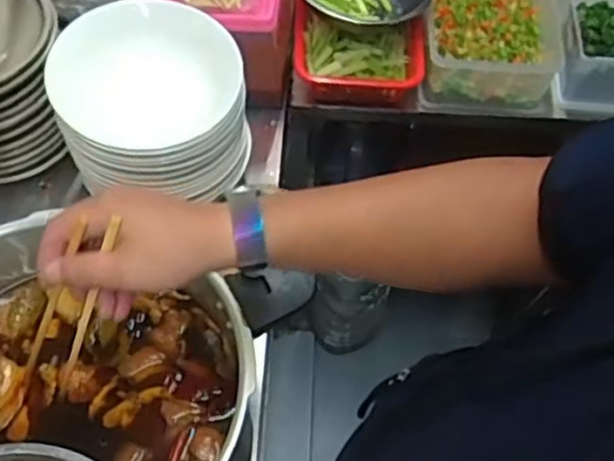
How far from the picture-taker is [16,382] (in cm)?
62.8

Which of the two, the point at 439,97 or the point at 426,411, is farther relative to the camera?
the point at 439,97

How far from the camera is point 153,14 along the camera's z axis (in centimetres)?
76.4

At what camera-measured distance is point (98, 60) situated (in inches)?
31.23

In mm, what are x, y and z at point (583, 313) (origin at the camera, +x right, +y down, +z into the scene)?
(141, 42, 343)

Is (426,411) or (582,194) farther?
(426,411)

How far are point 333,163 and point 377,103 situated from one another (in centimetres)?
24.4

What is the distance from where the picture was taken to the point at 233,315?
0.58 meters

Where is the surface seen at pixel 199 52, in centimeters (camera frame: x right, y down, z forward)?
(-12.3, -20.2, 79.1)

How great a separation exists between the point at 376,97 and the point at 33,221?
1.483ft

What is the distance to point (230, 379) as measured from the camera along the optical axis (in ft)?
2.09

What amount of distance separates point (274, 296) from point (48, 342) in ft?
0.74

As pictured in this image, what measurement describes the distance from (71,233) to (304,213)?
0.515 feet

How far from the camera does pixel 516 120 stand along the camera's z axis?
895 mm

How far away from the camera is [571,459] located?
0.29m

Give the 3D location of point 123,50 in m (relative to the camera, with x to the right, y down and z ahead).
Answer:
(-0.207, -0.203, 0.787)

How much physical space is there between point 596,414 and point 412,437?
6.75 inches

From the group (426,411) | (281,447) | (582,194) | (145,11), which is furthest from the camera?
(281,447)

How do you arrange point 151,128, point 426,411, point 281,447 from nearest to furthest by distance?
point 426,411, point 151,128, point 281,447

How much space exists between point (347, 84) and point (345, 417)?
913 mm

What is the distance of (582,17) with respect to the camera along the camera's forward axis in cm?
84.8

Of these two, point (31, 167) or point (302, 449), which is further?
point (302, 449)

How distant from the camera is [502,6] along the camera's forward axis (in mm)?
938
